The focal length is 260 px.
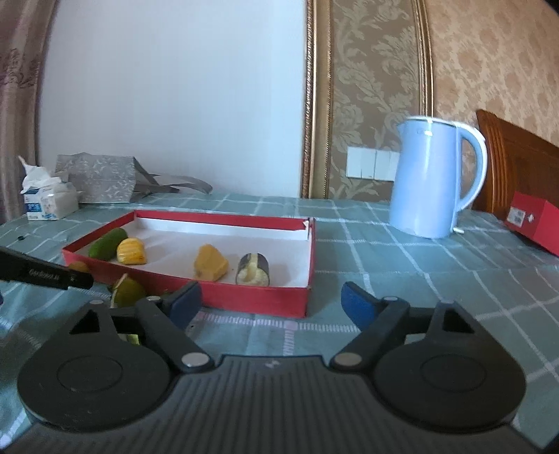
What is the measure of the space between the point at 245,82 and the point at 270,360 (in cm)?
85.0

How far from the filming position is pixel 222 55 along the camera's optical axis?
2.385 feet

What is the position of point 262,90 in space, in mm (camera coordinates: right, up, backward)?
(-28, 418, -758)

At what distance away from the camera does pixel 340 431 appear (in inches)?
1.35

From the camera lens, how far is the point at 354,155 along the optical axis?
710 mm

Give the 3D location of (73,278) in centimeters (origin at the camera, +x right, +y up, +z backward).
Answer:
(-17.5, -5.0, -17.8)

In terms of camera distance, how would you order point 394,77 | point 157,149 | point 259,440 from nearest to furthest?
point 259,440 < point 394,77 < point 157,149

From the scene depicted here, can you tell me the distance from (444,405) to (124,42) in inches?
46.09

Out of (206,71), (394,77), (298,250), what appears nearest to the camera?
(298,250)

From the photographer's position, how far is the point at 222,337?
0.206m

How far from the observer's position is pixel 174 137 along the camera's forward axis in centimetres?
82.1

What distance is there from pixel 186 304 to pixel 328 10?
0.843 meters

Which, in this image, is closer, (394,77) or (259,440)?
(259,440)

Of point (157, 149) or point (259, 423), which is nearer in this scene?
point (259, 423)

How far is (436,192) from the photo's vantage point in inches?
16.64

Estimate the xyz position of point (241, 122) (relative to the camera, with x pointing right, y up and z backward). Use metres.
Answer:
(-0.095, 0.318, -0.794)

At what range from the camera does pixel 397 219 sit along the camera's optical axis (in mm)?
481

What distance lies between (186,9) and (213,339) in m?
1.017

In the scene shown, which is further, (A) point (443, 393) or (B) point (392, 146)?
(B) point (392, 146)

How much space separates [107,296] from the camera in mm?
240

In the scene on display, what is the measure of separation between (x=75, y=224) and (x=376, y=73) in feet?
2.847

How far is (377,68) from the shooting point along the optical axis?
628 mm

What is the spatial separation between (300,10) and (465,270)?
0.877 meters
